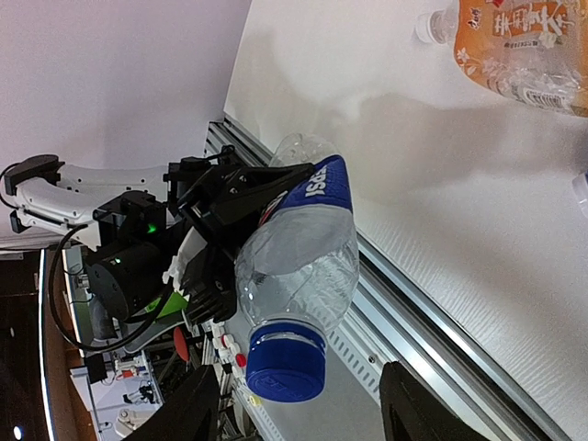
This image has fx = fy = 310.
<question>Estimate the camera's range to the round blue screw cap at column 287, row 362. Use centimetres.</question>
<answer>10.4 cm</answer>
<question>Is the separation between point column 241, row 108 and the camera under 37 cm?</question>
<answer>no</answer>
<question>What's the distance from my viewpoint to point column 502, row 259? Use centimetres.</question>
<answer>22.8 cm</answer>
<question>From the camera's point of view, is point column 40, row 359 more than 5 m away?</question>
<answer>no</answer>
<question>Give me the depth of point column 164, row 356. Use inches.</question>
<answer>131.6 in</answer>
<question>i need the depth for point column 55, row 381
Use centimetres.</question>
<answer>301.1 cm</answer>
